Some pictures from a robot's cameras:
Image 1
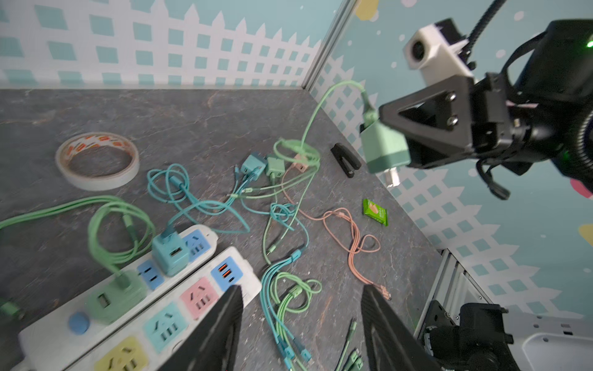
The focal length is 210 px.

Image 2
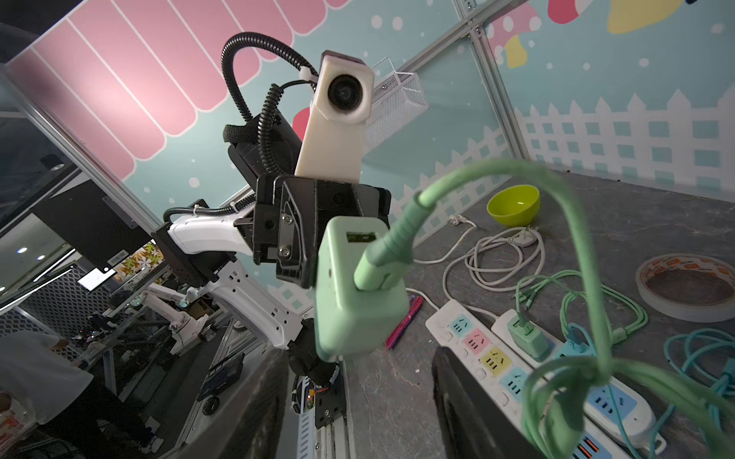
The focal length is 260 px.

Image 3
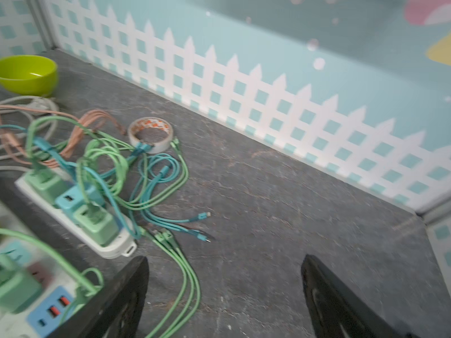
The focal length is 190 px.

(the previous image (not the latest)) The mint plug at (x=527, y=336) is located 35cm from the end effector's fingertips.
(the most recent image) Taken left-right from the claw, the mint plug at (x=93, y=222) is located 16cm left.
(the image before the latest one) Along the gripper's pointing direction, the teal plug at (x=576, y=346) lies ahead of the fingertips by 15cm.
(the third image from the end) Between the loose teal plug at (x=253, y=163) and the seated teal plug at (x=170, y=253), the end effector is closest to the seated teal plug.
